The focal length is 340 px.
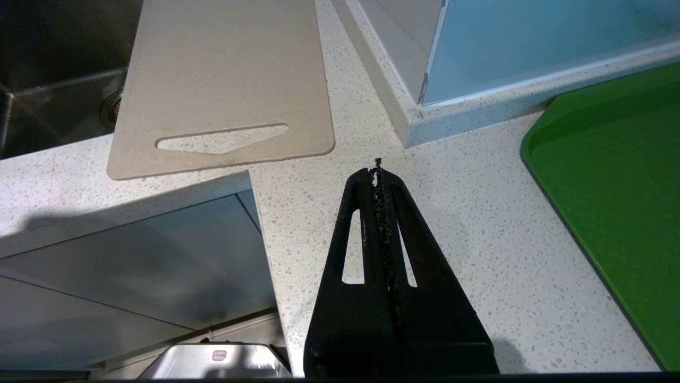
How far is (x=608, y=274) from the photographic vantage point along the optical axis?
28.4 cm

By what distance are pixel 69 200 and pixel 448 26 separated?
1.296 feet

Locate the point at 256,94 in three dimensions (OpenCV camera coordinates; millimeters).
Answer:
(-96, -112, 387)

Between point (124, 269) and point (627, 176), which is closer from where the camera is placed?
point (627, 176)

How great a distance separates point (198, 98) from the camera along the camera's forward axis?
0.390 metres

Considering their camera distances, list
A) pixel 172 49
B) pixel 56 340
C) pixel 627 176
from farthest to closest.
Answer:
pixel 56 340 > pixel 172 49 > pixel 627 176

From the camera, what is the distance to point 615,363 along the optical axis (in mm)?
256

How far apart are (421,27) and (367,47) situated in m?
0.105

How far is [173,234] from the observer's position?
0.425m

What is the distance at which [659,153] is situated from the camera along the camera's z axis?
35.2 cm

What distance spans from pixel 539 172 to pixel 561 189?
0.026 meters

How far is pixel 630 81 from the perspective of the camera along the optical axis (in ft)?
1.221

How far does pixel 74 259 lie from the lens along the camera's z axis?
412 mm

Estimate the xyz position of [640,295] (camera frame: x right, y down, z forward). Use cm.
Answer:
(24.9, 8.5, 27.9)

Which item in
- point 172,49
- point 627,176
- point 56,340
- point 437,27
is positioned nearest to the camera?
point 437,27

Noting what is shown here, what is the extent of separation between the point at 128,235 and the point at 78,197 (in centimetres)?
7.3

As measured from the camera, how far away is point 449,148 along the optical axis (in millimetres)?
352

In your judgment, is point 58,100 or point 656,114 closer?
point 656,114

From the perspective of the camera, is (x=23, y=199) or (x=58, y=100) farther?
(x=58, y=100)

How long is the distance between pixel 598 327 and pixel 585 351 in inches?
0.95

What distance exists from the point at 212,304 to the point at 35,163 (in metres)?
0.442

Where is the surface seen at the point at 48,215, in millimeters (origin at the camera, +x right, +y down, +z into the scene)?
(-293, 22, 339)

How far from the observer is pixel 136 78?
0.409 metres
